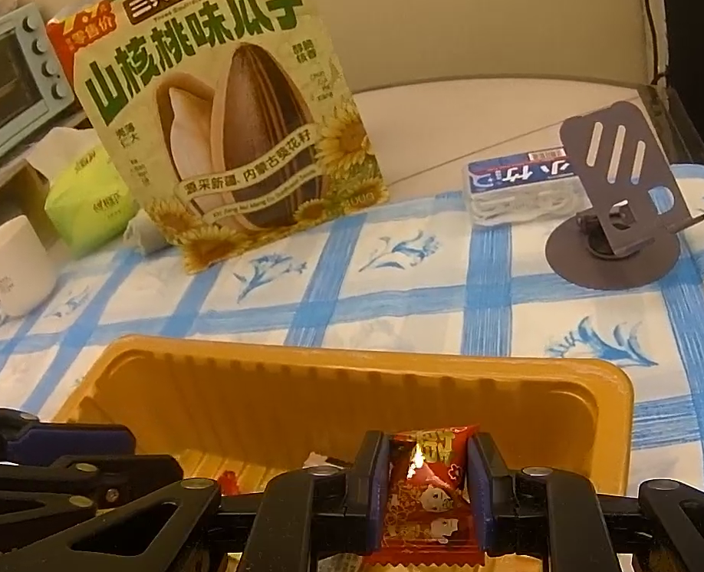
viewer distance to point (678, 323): 0.275 m.
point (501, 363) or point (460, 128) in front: Point (501, 363).
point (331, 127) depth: 0.439 m.
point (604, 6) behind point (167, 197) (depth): 0.436 m.
